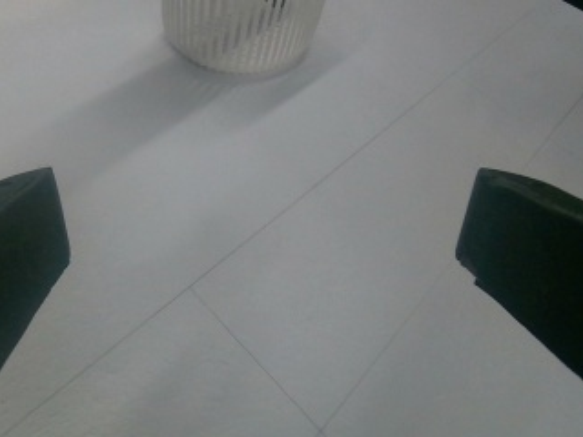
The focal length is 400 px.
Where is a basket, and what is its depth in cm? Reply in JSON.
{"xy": [237, 35], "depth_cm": 26.5}
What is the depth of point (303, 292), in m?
0.217
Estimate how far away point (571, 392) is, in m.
0.210
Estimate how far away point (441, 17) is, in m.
0.392
